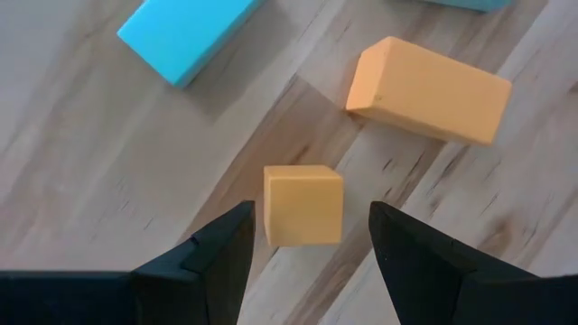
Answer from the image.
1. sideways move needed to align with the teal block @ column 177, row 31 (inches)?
Around 2.2in left.
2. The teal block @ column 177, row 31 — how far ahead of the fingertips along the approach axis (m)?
0.029m more.
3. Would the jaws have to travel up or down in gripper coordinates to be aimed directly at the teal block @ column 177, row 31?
It's up in the gripper's frame.
